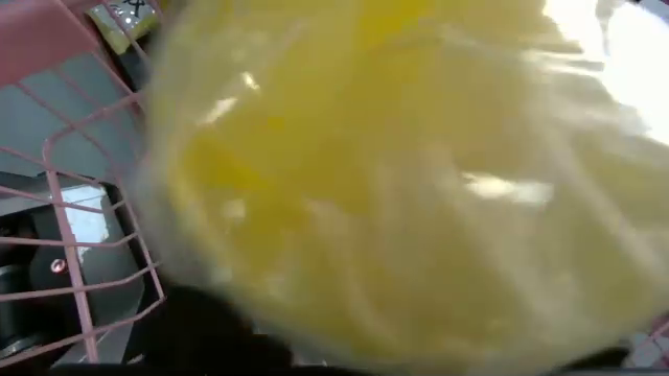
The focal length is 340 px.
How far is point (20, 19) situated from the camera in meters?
0.155

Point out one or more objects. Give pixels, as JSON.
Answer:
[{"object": "lid", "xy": [396, 179]}]

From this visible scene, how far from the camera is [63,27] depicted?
0.168 m
